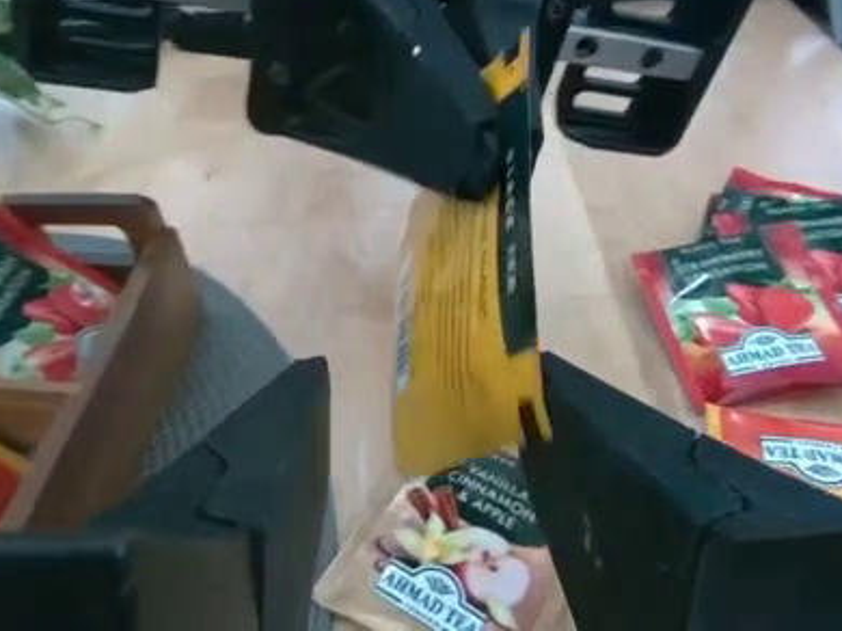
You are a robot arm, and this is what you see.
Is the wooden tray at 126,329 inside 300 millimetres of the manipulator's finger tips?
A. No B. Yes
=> B.
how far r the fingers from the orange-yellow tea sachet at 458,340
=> 0.008 metres
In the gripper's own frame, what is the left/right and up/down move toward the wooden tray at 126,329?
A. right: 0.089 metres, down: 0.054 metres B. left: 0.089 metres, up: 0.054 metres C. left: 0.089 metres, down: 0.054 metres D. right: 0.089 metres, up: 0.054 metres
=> C.
